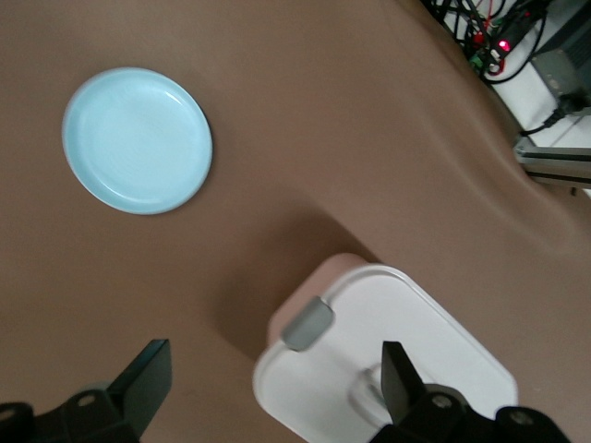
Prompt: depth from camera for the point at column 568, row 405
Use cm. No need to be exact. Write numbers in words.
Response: seventy centimetres

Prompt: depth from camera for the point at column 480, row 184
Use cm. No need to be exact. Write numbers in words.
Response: fifty-six centimetres

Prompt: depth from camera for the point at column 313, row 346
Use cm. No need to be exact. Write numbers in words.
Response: forty-two centimetres

